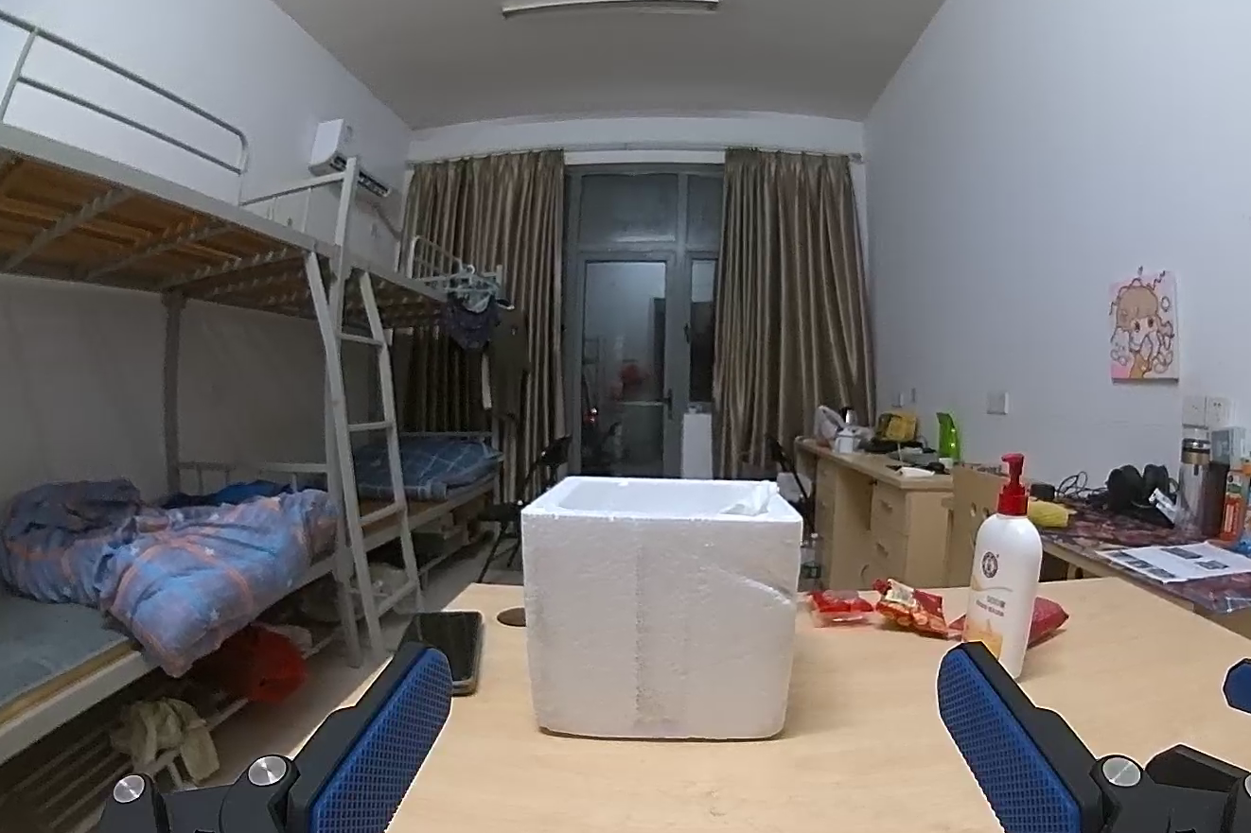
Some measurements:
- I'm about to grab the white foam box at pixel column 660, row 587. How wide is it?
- Looks like 17.3 centimeters.
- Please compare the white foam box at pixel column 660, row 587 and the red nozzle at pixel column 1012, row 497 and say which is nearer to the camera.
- It looks like the white foam box is nearer.
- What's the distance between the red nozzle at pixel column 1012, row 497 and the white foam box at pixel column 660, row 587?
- That's roughly 30.9 centimeters.
